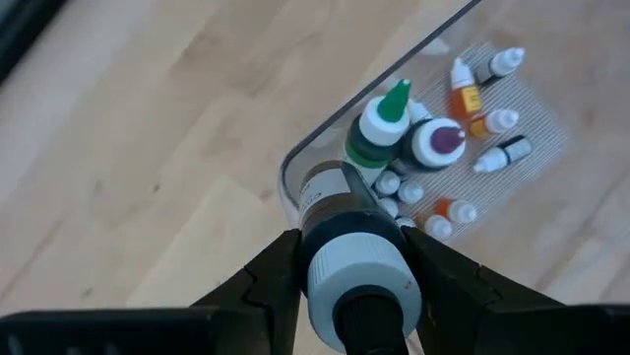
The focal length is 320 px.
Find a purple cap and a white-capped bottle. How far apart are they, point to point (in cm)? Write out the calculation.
Purple cap: pixel (447, 137), depth ≈ 20.0 cm
White-capped bottle: pixel (504, 63), depth ≈ 27.0 cm
Difference across the image ≈ 10.7 cm
Depth difference = 27.0 - 20.0 = 7.0 cm
Straight-line distance = √(difference across the image² + depth difference²) = √(10.7² + 7.0²) = 12.8 cm
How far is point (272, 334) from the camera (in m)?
0.063
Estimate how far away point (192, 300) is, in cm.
28.4
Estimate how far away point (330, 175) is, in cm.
12.7
